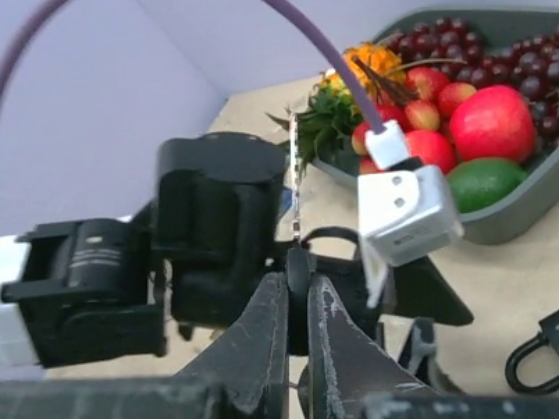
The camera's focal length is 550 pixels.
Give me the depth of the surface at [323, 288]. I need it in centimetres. 12.8 centimetres
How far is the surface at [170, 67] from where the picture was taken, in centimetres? 100.1 centimetres
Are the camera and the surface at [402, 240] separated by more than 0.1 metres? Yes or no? Yes
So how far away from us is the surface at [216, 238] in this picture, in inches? 11.3 inches
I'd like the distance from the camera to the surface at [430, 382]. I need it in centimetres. 27.0 centimetres
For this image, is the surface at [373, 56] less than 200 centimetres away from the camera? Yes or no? Yes
